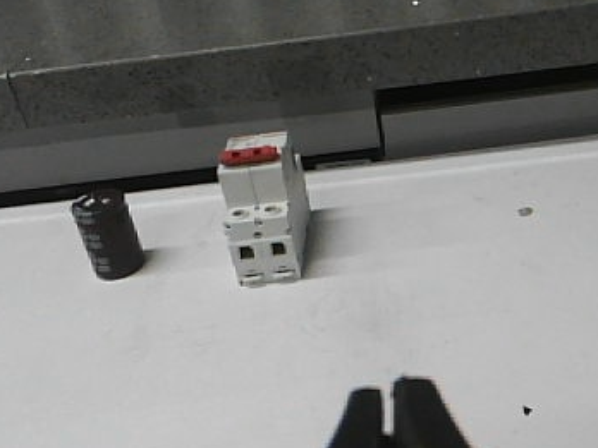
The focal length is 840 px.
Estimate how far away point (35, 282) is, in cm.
50.6
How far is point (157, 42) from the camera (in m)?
0.560
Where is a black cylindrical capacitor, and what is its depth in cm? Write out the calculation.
Location: (102, 213)
Edges: (93, 193), (124, 277)
Span in pixels = √((124 − 93)² + (277 − 193)²) = 90 px
Actual span ≈ 5.2 cm
Depth = focal length × actual span / span in pixels = 840 × 5.2 / 90 = 48.5 cm
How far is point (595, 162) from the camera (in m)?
0.540
